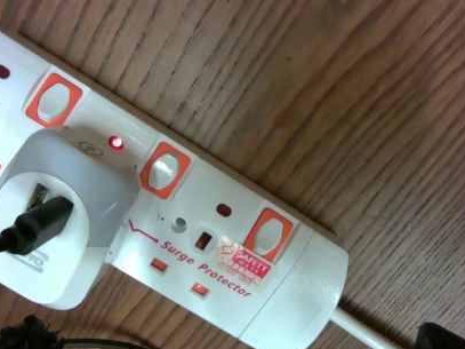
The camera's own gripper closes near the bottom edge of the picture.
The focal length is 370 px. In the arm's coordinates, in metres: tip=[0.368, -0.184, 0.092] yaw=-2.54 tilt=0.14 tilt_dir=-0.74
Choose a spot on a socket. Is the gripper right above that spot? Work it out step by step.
Socket: at (250, 245)
Spot straight below the gripper: (241, 236)
Offset right in the image ≈ 0.004 m
Offset up in the image ≈ -0.004 m
Image right, in the arm's axes = (cos(yaw), sin(yaw)) = (cos(-2.54), sin(-2.54)) = (-0.824, -0.566)
Image up, in the arm's axes = (-sin(yaw), cos(yaw)) = (0.566, -0.824)
Move = offset right · image right + offset up · image up = 0.004 · (-0.824, -0.566) + (-0.004) · (0.566, -0.824) = (-0.006, 0.001) m
Goal = tip + move = (0.368, -0.184) + (-0.006, 0.001) = (0.362, -0.183) m
Distance to move = √((-0.006)² + 0.001²) = 0.006 m
Lined up (within 0.02 m)? 0.006 < 0.02, so yes
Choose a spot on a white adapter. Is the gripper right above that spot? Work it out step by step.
White adapter: at (56, 235)
Spot straight below the gripper: (241, 236)
Offset right in the image ≈ -0.065 m
Offset up in the image ≈ 0.013 m
Image right, in the arm's axes = (cos(yaw), sin(yaw)) = (cos(-2.54), sin(-2.54)) = (-0.824, -0.566)
Image up, in the arm's axes = (-sin(yaw), cos(yaw)) = (0.566, -0.824)
Move = offset right · image right + offset up · image up = -0.065 · (-0.824, -0.566) + 0.013 · (0.566, -0.824) = (0.061, 0.026) m
Goal = tip + move = (0.368, -0.184) + (0.061, 0.026) = (0.429, -0.158) m
Distance to move = √(0.061² + 0.026²) = 0.066 m
Lined up (within 0.02 m)? 0.066 ≥ 0.02, so no
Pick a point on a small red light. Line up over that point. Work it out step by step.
Small red light: at (115, 143)
Spot straight below the gripper: (241, 236)
Offset right in the image ≈ -0.054 m
Offset up in the image ≈ 0.041 m
Image right, in the arm's axes = (cos(yaw), sin(yaw)) = (cos(-2.54), sin(-2.54)) = (-0.824, -0.566)
Image up, in the arm's axes = (-sin(yaw), cos(yaw)) = (0.566, -0.824)
Move = offset right · image right + offset up · image up = -0.054 · (-0.824, -0.566) + 0.041 · (0.566, -0.824) = (0.068, -0.003) m
Goal = tip + move = (0.368, -0.184) + (0.068, -0.003) = (0.436, -0.187) m
Distance to move = √(0.068² + (-0.003)²) = 0.068 m
Lined up before moving (within 0.02 m)? 0.068 ≥ 0.02, so no
